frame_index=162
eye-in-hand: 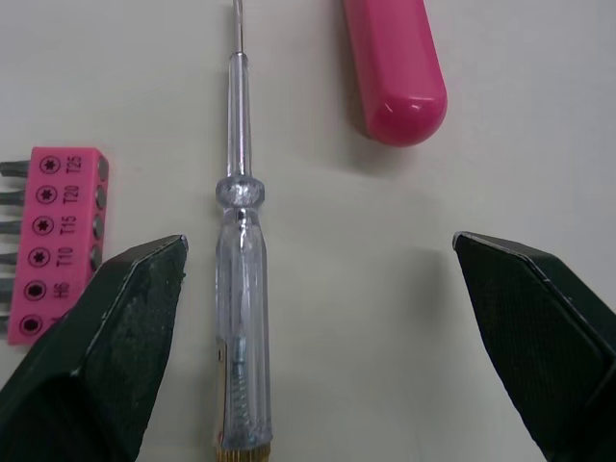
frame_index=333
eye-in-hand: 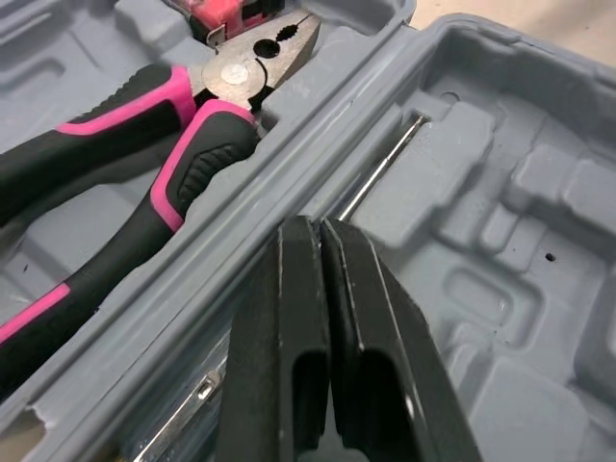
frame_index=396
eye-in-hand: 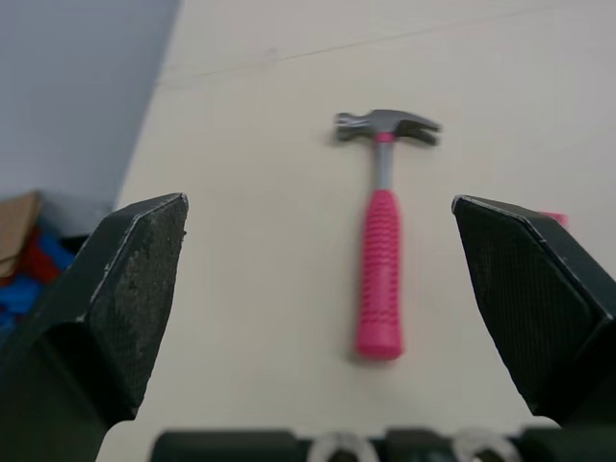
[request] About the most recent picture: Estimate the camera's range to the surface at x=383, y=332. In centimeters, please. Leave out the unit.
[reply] 18.5
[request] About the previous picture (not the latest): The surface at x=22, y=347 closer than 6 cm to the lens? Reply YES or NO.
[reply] NO.
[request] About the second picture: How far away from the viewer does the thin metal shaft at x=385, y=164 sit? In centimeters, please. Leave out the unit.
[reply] 11.0
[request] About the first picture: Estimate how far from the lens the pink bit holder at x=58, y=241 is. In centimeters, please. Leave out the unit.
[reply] 9.6
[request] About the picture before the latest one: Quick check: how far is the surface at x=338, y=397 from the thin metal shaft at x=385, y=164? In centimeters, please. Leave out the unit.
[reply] 6.9
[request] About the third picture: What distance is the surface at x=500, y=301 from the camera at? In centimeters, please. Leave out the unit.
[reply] 7.7
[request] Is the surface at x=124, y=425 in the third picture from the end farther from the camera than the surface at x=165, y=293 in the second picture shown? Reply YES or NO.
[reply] NO.
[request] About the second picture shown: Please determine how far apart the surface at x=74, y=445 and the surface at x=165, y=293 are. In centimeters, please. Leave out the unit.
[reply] 3.1
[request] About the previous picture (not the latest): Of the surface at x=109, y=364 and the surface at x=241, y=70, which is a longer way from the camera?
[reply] surface at x=241, y=70
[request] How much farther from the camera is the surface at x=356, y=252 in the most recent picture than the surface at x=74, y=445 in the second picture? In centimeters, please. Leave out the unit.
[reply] 16.7
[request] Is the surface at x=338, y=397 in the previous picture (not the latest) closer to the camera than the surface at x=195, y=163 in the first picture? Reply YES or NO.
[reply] YES.
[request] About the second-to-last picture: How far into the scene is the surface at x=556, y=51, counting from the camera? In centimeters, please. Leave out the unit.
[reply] 11.7
